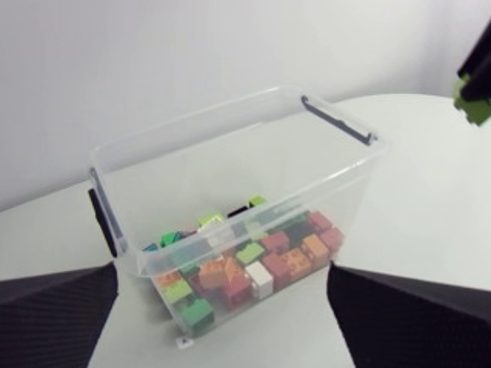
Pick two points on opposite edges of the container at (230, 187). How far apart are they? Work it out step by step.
True size ≈ 23.6 cm
Edges: (216, 106), (287, 289)
Size in pixels = √((287 - 216)² + (289 - 106)²) = 196 px
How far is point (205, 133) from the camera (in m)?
0.420
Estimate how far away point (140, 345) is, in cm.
36.2
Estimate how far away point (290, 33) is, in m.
0.657
